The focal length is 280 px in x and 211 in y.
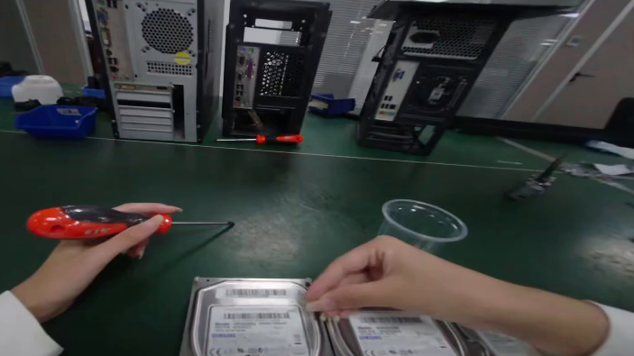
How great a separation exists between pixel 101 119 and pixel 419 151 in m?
0.765

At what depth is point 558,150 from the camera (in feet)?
3.345

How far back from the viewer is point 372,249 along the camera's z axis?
0.226 m

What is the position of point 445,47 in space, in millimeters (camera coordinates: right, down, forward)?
(239, -333, 593)

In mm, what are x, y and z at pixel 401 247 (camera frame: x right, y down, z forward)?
(57, 66, 222)

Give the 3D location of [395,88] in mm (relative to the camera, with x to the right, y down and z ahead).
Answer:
(160, -256, 644)

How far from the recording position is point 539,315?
18.7 cm

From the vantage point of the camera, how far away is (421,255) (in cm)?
21.6

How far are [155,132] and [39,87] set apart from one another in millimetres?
484

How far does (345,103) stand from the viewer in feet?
3.379

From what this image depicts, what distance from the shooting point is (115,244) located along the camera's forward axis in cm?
18.8

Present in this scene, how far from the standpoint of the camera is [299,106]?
0.643 m

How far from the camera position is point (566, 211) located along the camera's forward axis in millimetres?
719

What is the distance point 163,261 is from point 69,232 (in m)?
0.111

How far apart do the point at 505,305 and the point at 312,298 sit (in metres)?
0.110

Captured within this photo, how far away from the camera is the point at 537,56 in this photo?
4032 millimetres

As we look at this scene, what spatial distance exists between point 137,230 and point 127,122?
1.470 ft
